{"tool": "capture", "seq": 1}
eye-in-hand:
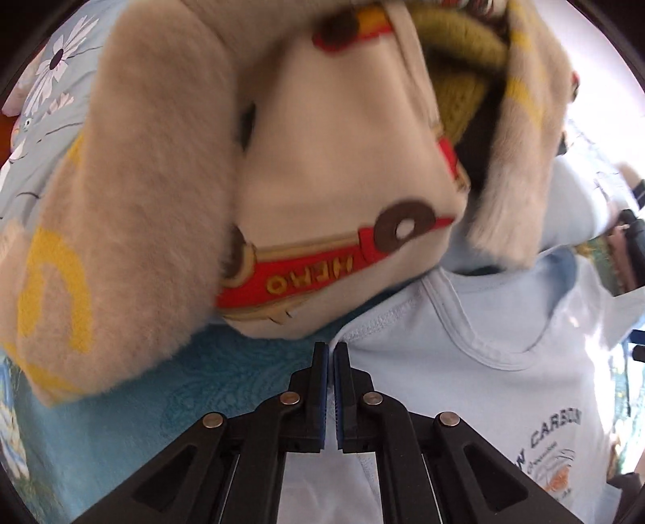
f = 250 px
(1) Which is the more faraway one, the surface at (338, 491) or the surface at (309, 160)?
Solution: The surface at (338, 491)
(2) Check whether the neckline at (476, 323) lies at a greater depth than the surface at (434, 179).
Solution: Yes
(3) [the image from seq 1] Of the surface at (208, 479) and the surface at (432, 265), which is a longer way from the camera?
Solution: The surface at (432, 265)
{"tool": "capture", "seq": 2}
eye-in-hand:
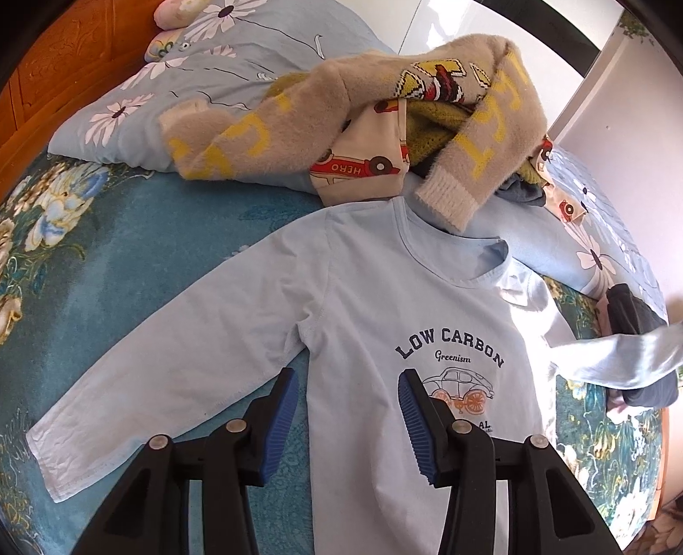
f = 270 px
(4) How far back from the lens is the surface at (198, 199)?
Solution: ~29.9 cm
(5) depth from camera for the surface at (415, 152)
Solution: ~30.6 cm
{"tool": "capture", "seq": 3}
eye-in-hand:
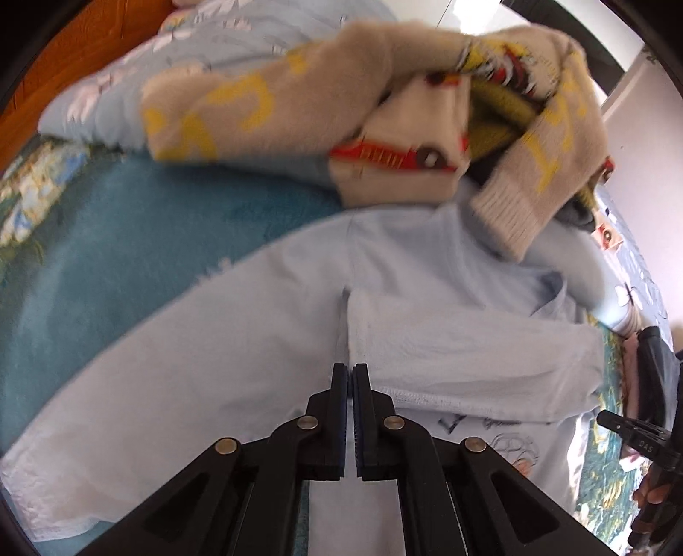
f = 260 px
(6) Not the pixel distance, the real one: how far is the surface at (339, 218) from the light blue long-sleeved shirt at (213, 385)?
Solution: ~14.4 cm
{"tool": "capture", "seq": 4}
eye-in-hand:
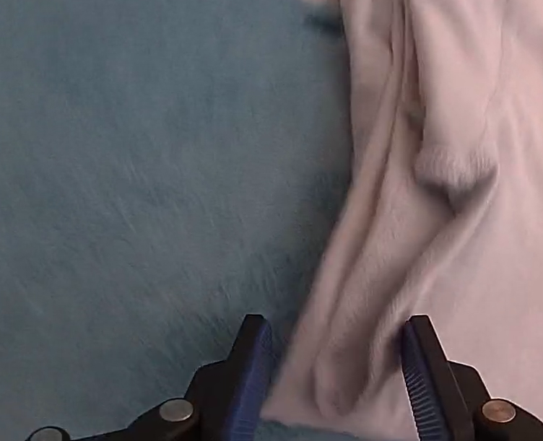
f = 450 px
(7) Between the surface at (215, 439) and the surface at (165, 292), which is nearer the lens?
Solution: The surface at (215, 439)
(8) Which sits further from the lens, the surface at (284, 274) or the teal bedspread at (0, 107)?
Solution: The surface at (284, 274)
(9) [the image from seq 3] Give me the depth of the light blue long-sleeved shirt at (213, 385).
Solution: ~13.4 cm
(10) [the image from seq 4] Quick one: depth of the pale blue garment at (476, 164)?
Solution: ~14.1 cm
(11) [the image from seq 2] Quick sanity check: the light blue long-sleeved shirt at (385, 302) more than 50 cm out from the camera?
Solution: No
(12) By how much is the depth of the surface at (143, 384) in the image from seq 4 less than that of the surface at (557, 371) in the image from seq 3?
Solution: 3.9 cm
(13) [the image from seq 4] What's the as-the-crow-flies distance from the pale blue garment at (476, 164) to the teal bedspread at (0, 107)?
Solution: ~16.6 cm
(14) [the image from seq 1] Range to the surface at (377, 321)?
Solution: ~13.3 cm
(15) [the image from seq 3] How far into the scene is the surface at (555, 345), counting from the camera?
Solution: ~19.1 cm
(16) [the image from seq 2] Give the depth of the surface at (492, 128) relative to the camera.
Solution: ~27.6 cm
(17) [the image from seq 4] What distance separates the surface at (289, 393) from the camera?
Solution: ~13.8 cm
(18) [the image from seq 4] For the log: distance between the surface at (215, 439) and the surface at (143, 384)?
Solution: ~7.5 cm
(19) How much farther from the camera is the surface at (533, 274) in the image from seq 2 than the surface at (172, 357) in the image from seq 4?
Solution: 18.8 cm
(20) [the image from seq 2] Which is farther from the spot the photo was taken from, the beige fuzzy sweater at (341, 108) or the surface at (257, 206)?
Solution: The surface at (257, 206)
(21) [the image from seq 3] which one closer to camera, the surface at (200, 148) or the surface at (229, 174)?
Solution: The surface at (200, 148)
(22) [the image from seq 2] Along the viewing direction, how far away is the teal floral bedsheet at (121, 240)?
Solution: ~24.6 cm
